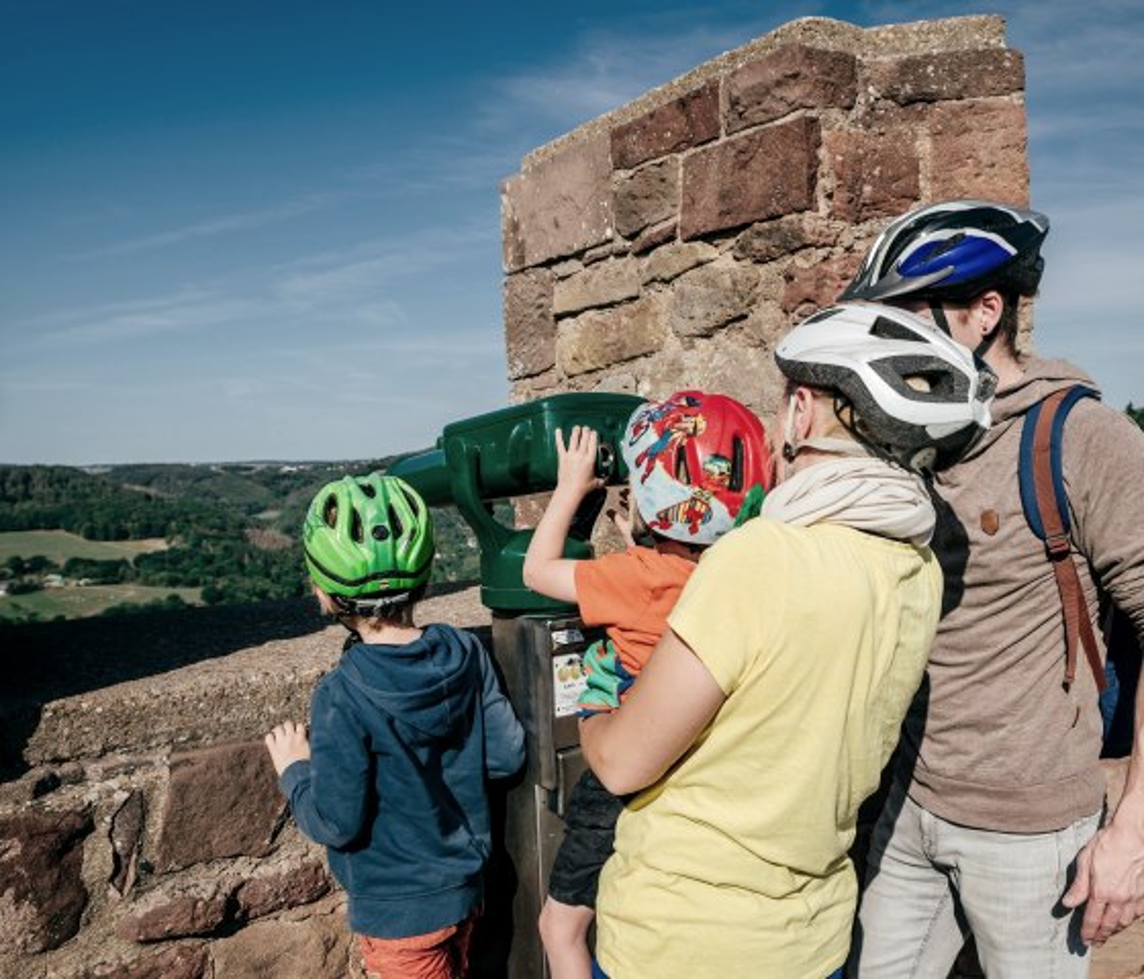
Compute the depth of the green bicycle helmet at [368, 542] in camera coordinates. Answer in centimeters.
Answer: Roughly 210.9 centimeters from the viewpoint.
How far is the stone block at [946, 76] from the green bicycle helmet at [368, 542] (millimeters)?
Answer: Straight line: 1369 millimeters.
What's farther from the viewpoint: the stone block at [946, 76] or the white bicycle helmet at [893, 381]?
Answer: The stone block, it's more distant.
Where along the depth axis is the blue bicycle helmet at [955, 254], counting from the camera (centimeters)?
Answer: I'd say 214.8 centimeters.
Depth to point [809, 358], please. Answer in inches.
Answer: Depth: 75.5 inches.
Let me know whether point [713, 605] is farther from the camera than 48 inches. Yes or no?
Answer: Yes.
